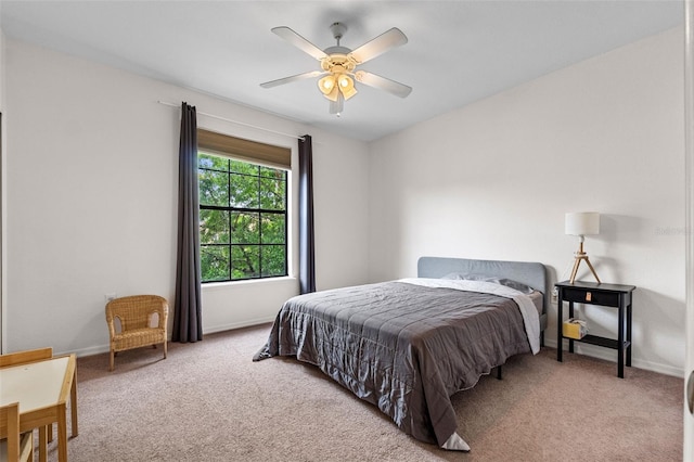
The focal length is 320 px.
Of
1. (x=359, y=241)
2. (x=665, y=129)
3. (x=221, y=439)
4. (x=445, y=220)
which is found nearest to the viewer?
(x=221, y=439)

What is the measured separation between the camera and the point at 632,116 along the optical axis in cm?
293

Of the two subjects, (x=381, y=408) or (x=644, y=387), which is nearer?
(x=381, y=408)

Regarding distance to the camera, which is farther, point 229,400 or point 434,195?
point 434,195

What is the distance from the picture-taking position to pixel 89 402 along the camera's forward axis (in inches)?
90.5

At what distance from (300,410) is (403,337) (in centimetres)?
89

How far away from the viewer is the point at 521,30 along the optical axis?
2682 mm

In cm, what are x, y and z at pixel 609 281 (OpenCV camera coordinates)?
(251, 48, 305)

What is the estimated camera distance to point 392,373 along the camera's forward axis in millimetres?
2096

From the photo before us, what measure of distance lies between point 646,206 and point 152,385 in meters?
4.48

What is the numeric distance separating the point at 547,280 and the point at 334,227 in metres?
3.02

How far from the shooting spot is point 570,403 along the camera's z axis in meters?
2.28

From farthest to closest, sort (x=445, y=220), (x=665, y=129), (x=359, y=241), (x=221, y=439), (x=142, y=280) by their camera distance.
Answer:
(x=359, y=241), (x=445, y=220), (x=142, y=280), (x=665, y=129), (x=221, y=439)

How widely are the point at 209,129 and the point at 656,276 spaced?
15.8 feet

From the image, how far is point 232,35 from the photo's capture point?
2744mm

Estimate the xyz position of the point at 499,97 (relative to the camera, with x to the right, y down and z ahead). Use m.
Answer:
(1.84, -1.61, 3.86)

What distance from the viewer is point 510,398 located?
2355 mm

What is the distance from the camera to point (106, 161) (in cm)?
326

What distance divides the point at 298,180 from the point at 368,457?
3.71 m

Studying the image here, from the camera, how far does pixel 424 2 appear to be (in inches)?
93.3

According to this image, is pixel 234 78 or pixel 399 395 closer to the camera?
pixel 399 395

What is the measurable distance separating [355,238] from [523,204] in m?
2.68

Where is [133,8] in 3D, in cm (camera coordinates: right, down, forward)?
(-162, -170, 244)
